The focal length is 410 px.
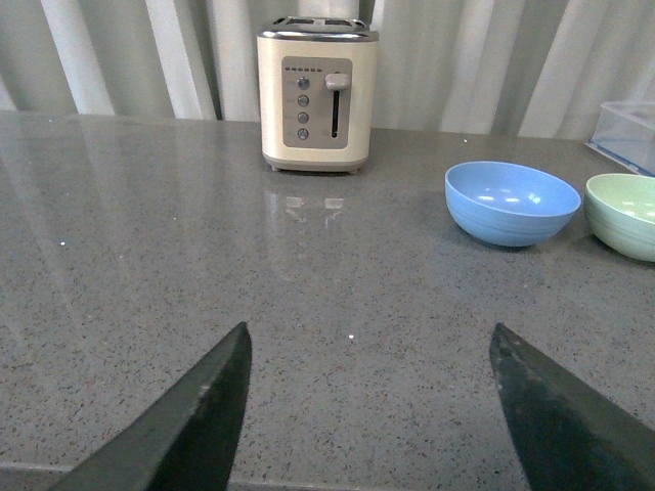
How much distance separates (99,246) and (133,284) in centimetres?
8.4

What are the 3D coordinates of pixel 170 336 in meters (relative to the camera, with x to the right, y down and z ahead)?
(-0.116, 0.063, 0.301)

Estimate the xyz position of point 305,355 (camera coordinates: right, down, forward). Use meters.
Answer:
(-0.015, 0.074, 0.290)

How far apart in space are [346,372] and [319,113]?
34.5cm

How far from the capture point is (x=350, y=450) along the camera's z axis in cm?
23.0

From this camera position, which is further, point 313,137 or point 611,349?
point 313,137

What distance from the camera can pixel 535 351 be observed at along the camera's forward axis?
88 mm

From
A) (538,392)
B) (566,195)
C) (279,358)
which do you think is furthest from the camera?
(566,195)

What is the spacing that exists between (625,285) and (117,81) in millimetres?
874

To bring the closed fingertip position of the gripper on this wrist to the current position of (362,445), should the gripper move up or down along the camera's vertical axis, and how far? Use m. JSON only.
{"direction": "down", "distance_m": 0.090}

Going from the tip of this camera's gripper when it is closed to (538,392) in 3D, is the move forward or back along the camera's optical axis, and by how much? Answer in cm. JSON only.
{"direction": "back", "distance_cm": 2.2}

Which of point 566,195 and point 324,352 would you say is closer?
point 324,352

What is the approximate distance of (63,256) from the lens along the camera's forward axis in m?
0.385

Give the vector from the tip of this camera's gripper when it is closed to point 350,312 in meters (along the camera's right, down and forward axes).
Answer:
(0.010, 0.028, 0.228)

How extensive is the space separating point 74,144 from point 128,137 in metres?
0.082

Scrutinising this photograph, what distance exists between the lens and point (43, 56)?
29.99 inches

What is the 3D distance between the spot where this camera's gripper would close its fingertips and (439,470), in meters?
0.164

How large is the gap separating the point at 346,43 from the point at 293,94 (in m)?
0.085

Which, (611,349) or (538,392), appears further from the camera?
(611,349)

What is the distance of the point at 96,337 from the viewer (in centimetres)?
29.8

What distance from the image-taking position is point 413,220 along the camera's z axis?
467 millimetres

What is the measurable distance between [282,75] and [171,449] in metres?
0.492

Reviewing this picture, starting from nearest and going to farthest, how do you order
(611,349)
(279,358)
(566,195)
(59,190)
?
(279,358), (611,349), (566,195), (59,190)

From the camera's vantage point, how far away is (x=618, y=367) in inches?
11.46

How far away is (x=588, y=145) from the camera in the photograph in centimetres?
72.3

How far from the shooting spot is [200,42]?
2.423 ft

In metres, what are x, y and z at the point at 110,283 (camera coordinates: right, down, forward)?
(-0.188, 0.028, 0.351)
